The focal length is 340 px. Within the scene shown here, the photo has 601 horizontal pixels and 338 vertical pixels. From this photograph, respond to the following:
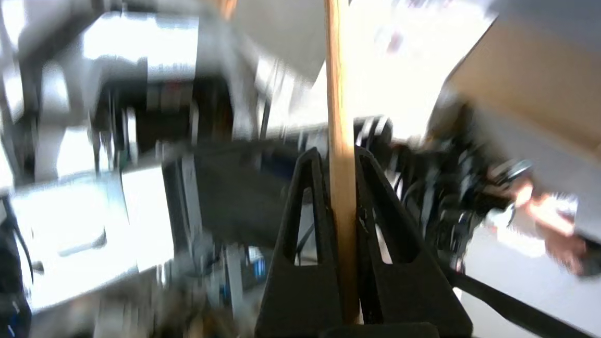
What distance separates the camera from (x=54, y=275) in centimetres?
41.0

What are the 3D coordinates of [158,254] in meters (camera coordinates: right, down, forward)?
(-0.199, 0.120, 0.478)

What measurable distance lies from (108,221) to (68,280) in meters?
0.084

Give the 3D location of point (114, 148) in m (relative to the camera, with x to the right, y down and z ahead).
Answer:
(-0.403, -0.044, 0.739)

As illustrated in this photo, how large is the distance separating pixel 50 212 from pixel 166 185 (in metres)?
0.129

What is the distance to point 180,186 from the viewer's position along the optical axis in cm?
47.5

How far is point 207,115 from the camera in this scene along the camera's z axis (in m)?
0.833

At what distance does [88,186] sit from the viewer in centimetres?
40.9

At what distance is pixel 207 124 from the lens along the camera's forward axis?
844 mm

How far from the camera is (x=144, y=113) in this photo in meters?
0.750

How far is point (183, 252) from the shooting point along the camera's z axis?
0.516 meters

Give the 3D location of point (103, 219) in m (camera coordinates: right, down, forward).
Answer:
(-0.247, 0.063, 0.427)

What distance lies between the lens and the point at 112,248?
442 millimetres

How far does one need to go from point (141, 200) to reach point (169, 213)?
4.3 cm

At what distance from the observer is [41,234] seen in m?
0.393
